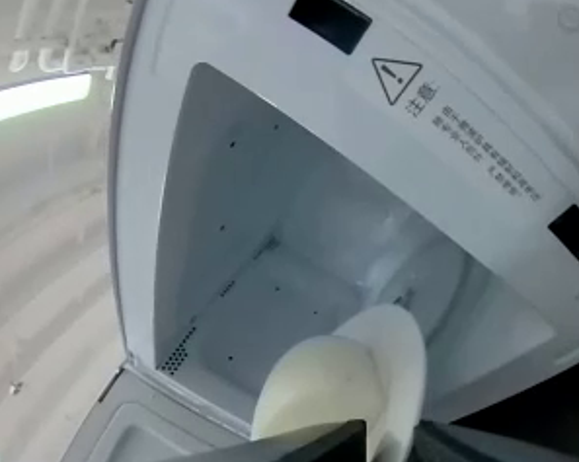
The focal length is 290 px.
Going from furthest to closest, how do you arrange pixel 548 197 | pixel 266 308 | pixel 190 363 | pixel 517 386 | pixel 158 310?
pixel 266 308, pixel 190 363, pixel 158 310, pixel 517 386, pixel 548 197

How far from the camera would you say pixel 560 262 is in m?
0.07

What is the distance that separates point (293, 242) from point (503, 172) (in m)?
0.40

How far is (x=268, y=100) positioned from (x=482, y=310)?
6.06 inches

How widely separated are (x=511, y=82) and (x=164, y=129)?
0.401 ft

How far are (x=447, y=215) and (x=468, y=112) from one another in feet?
0.11

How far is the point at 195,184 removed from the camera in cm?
16.2

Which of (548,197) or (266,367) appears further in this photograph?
(266,367)

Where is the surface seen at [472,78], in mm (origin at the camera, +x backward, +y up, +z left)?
(-64, 42, -45)

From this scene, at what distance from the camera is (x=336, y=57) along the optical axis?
0.08m

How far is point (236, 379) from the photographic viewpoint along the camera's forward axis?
30.2 cm

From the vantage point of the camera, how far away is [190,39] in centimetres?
9.7

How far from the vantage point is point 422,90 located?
0.07 meters

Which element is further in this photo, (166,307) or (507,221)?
(166,307)

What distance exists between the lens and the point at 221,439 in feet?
0.84

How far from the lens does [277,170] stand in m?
0.34

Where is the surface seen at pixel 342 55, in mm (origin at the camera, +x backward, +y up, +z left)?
(-79, 50, -12)

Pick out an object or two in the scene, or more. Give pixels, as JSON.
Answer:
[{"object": "food", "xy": [307, 383]}]
